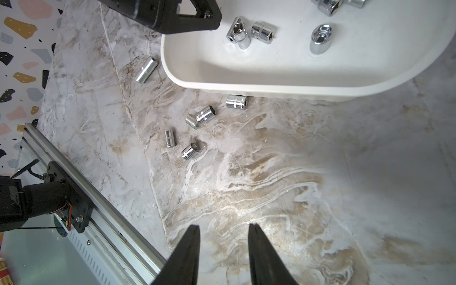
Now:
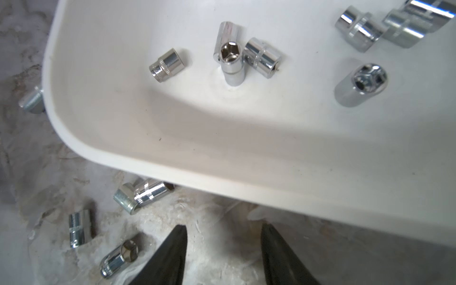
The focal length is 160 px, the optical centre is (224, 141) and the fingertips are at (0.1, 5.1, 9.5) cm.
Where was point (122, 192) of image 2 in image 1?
[189, 118]
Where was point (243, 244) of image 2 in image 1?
[253, 141]
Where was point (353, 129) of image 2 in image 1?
[320, 68]
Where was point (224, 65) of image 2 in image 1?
[236, 37]
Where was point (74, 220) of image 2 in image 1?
[167, 134]
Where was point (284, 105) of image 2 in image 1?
[278, 58]
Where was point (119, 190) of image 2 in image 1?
[187, 118]
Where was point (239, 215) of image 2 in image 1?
[251, 126]
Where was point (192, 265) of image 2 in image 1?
[226, 154]
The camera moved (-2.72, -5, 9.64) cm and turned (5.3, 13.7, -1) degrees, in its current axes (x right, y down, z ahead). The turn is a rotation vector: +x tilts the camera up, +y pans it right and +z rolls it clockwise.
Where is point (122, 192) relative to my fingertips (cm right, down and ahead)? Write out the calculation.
Match in image 1: (189, 118)
Lens distortion: small, but non-square pixels can throw off triangulation
Depth by eye: about 12.5 cm
Right of the camera: about -8.0 cm
Down from the camera: about 3.7 cm
From the fingertips = (right, down, depth) - fingertips = (-8.0, 3.7, 12.5) - (0.1, 5.1, 9.5) = (-8.1, -1.4, 3.0) cm
Would closing now pinch that exact spot? no
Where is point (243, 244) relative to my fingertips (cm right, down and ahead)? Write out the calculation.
Match in image 1: (253, 141)
Lens distortion: small, but non-square pixels can throw off triangulation
Depth by eye: about 11.7 cm
Right of the camera: about 1.4 cm
Down from the camera: about 7.0 cm
From the fingertips = (right, down, depth) - fingertips = (1.4, 7.0, 11.7) - (0.1, 5.1, 9.5) = (1.3, 1.9, 2.2) cm
Would closing now pinch that exact spot? no
